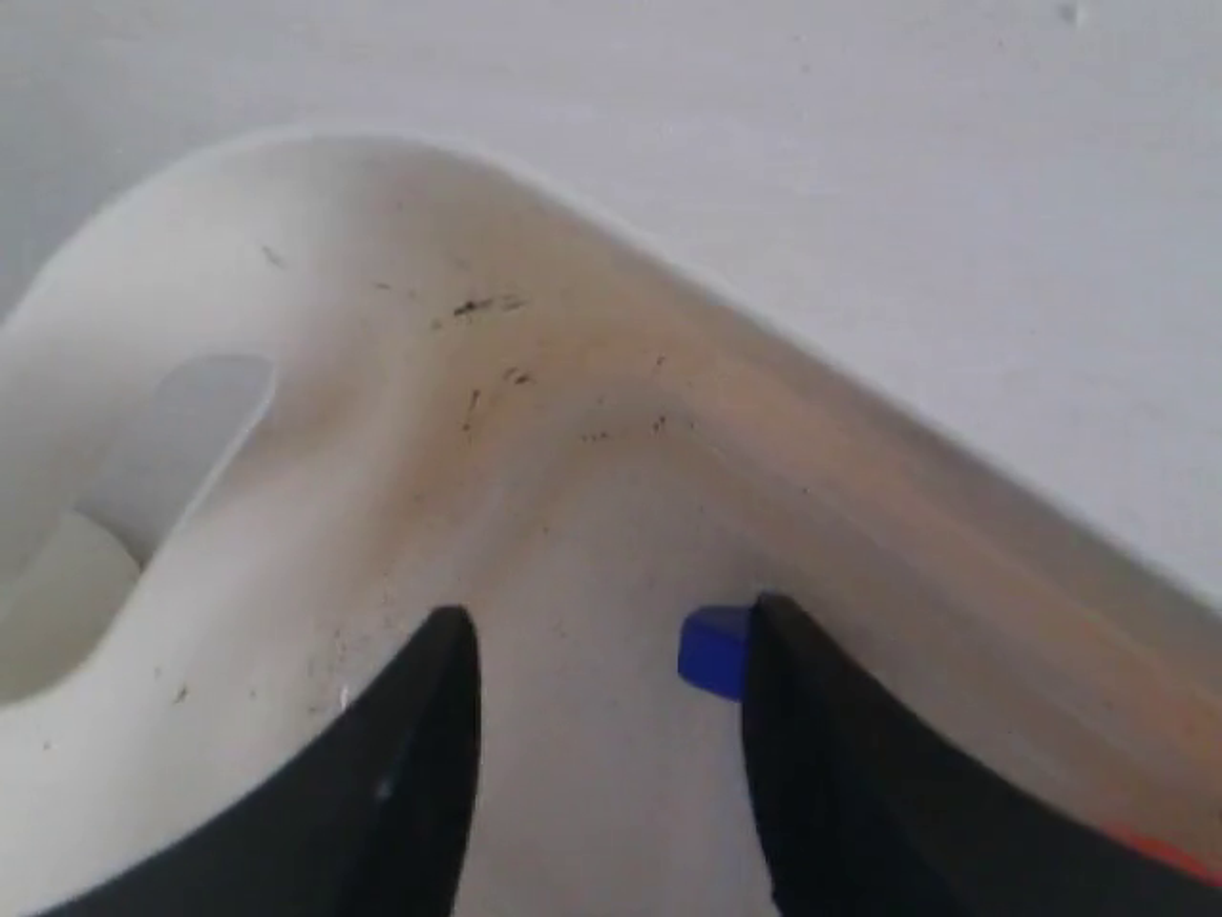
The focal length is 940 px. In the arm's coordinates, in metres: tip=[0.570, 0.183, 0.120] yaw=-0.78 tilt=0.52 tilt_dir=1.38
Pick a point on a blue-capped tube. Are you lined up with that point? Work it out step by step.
Blue-capped tube: pixel (713, 654)
Spot straight below the gripper: (748, 589)
Offset right in the picture ~ -0.009 m
Offset up in the picture ~ -0.016 m
Picture right, in the arm's axes = (cos(yaw), sin(yaw)) = (cos(-0.78), sin(-0.78)) = (0.711, -0.703)
Picture up, in the arm's axes = (-sin(yaw), cos(yaw)) = (0.703, 0.711)
Move = offset right * picture right + offset up * picture up = -0.009 * (0.711, -0.703) + (-0.016) * (0.703, 0.711) = (-0.018, -0.005) m
New position = tip + move = (0.570, 0.183) + (-0.018, -0.005) = (0.552, 0.178) m
Length of the move = sqrt((-0.018)**2 + (-0.005)**2) = 0.019 m
Lined up (within 0.02 m)? 0.019 < 0.02, so yes
